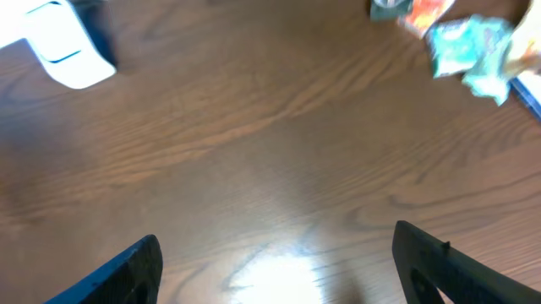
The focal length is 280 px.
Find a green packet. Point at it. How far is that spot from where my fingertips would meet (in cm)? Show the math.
Where the fingertips would meet: pixel (267, 251), depth ≈ 9.5 cm
Green packet: pixel (451, 37), depth ≈ 42.1 cm
Ahead = object depth - fingertip depth = 42.1 - 9.5 = 32.6 cm
Right of the fingertips ≈ 28.5 cm
Down from the fingertips ≈ -21.1 cm
Straight-line distance = √(ahead² + right² + down²) = √(32.6² + 28.5² + (-21.1)²) = 48.2 cm
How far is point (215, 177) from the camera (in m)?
0.475
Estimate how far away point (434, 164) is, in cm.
43.9
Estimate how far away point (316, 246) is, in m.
0.449
